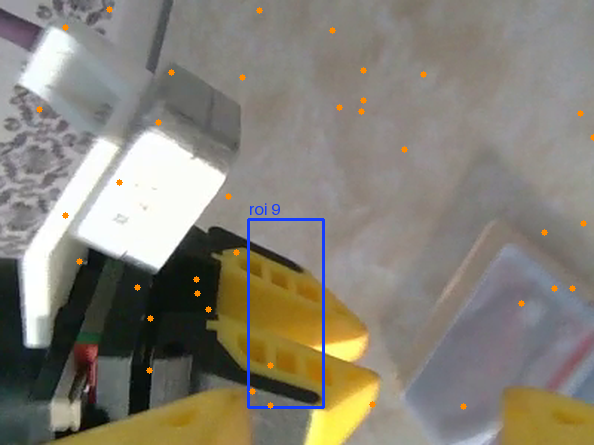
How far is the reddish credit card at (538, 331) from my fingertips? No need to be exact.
7 in
